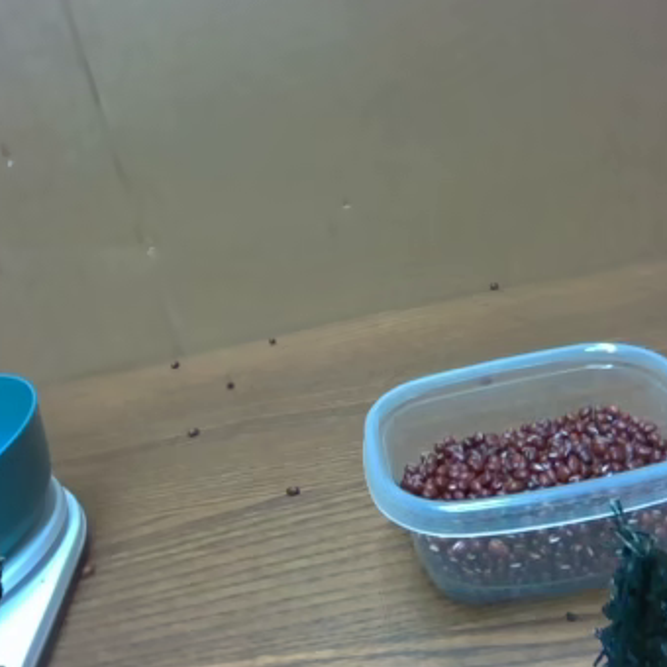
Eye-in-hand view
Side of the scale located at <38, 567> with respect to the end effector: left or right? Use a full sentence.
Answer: To line up with the scale located at <38, 567>, the gripper must shift left.
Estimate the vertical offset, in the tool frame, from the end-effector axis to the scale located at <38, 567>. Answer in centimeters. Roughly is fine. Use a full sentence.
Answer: The up/down move of the end effector in its own frame that lines it up with the scale located at <38, 567> is 19 cm down.
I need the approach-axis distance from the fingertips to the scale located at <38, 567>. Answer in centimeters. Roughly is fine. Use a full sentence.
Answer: Depth-wise, along the approach, the scale located at <38, 567> lies in front of the fingers by 20 cm.
